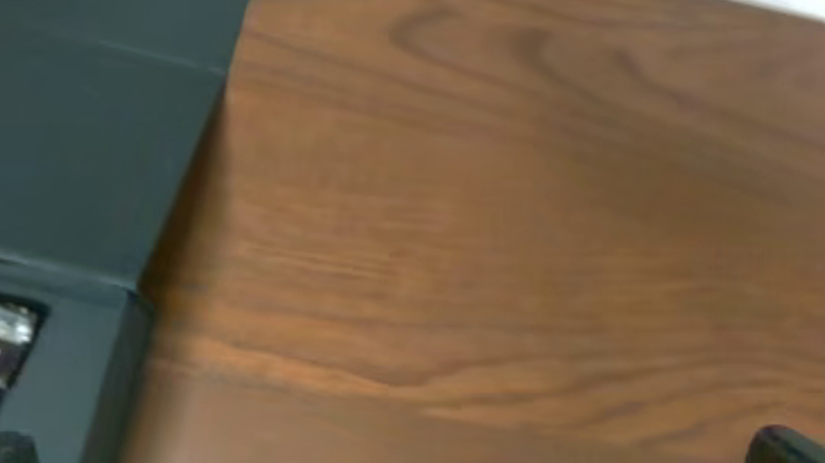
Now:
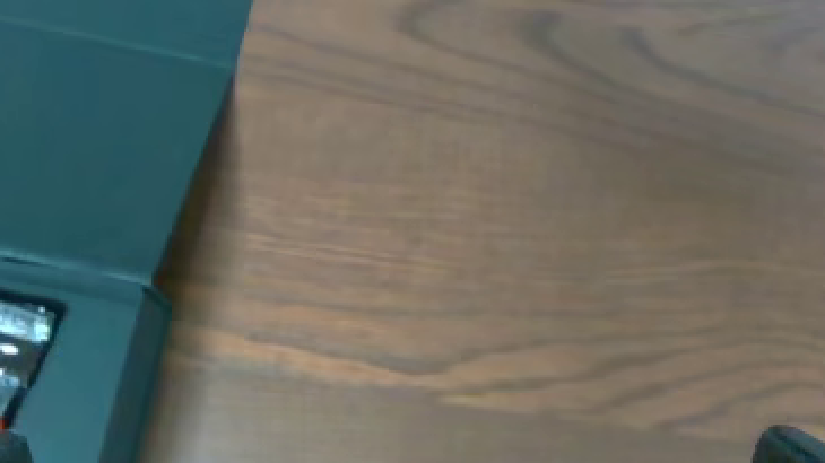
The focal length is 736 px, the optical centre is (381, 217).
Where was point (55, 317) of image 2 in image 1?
[37, 318]
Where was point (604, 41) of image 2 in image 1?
[594, 60]
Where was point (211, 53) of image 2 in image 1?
[203, 58]
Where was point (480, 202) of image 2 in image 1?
[467, 215]
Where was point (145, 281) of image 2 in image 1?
[130, 285]
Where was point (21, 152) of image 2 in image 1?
[9, 152]
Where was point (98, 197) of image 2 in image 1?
[85, 199]
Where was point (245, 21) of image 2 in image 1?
[238, 28]
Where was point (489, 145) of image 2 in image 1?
[477, 159]
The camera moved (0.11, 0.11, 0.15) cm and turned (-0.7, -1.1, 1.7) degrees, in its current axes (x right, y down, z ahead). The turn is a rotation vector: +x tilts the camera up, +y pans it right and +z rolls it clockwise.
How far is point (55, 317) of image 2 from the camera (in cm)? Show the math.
In image 1: (37, 318)
Lens distortion: small
With the camera's turn undone = (37, 318) rotated by (0.7, 1.1, -1.7) degrees = (58, 318)
Disparity in x = 58 − 55 = 3 px, too small to triangulate
Depth ≈ 44.6 cm
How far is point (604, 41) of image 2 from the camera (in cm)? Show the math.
In image 1: (594, 60)
Lens distortion: small
With the camera's turn undone = (594, 60) rotated by (0.7, 1.1, -1.7) degrees = (605, 43)
Disparity in y = 43 − 41 = 2 px, too small to triangulate
Depth ≈ 54.5 cm
